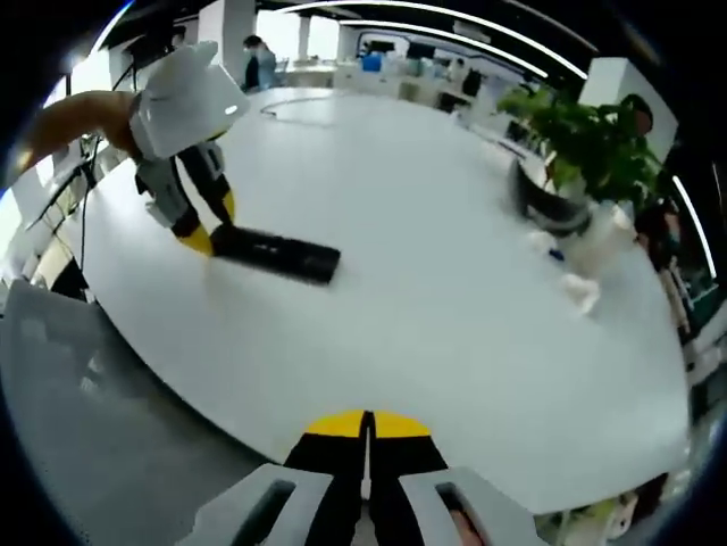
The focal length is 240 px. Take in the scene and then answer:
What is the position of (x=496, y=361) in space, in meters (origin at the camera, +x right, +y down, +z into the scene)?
(0.122, 0.064, 0.195)

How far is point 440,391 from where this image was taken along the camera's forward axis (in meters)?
0.175

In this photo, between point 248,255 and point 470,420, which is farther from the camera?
point 248,255

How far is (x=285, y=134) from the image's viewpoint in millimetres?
424

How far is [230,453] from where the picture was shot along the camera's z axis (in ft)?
0.450

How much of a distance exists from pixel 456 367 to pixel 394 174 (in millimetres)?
304

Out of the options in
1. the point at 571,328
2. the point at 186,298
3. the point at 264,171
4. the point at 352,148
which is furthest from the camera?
the point at 352,148

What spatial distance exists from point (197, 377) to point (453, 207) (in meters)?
0.370

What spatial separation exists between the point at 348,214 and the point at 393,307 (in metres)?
0.134

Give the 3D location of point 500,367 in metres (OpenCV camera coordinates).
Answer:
(0.125, 0.070, 0.191)

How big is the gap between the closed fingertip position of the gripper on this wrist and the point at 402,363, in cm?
6.1

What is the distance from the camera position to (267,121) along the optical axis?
487 millimetres

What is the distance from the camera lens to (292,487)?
4.8 centimetres

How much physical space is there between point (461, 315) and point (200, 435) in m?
0.263

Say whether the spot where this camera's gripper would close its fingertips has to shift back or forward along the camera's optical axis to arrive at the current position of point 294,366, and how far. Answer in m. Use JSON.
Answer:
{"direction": "forward", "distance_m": 0.046}

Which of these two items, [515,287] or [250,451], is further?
[515,287]

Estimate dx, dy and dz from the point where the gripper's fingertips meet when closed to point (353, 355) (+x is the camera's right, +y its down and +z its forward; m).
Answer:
(-0.021, -0.006, 0.057)

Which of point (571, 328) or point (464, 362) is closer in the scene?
point (464, 362)

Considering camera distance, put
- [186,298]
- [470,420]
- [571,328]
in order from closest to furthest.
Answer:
1. [470,420]
2. [186,298]
3. [571,328]

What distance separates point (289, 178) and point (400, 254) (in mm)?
209

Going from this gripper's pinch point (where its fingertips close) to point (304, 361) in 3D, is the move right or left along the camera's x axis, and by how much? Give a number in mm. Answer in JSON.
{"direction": "left", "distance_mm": 59}

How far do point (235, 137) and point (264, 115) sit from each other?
0.193 m

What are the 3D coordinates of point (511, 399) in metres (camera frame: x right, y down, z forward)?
(0.133, 0.097, 0.174)

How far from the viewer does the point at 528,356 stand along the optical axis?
20.0cm

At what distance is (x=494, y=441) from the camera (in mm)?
152

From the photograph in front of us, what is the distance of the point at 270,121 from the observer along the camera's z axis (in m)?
0.488

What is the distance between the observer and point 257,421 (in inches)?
5.70
